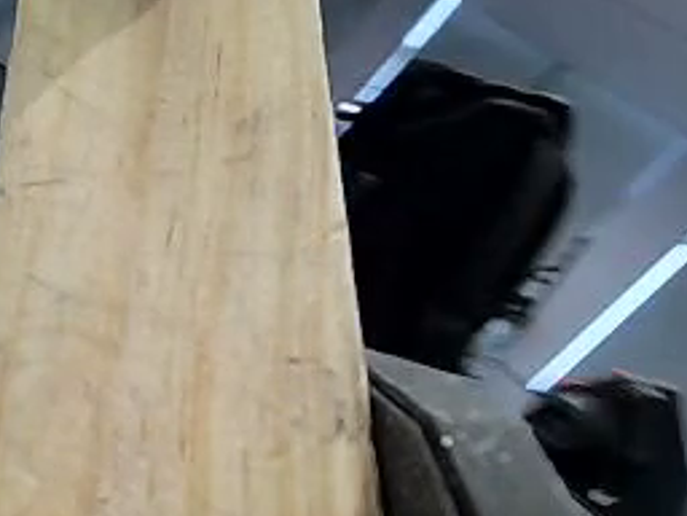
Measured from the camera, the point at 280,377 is 7.7 cm away.
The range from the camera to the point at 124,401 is 7.3 cm.
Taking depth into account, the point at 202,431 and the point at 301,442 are 0.9 cm apart.
